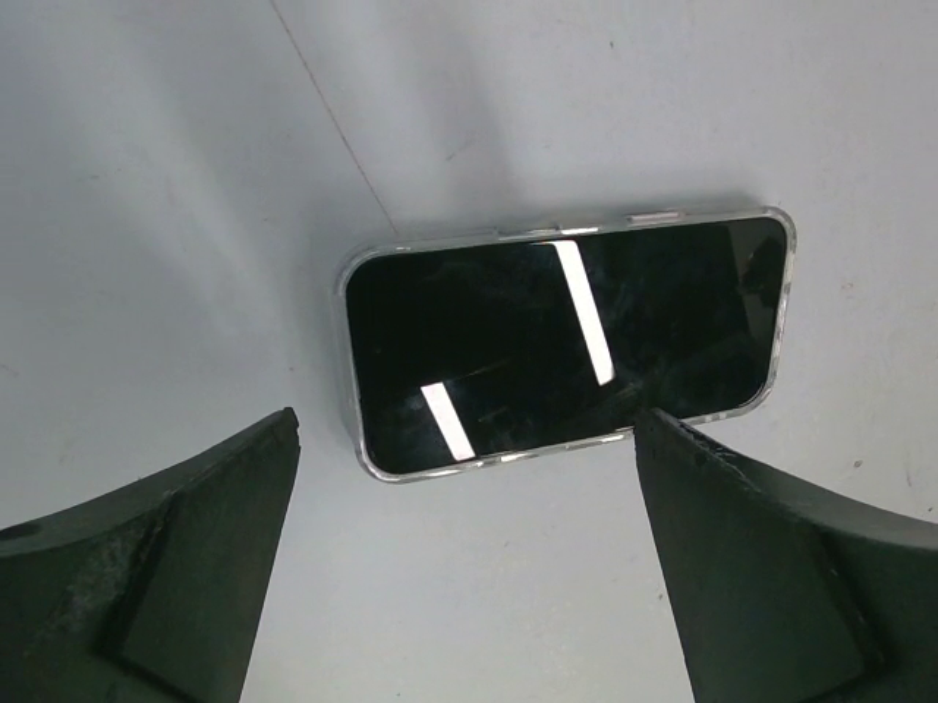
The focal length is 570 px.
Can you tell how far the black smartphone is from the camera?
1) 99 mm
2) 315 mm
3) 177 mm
3
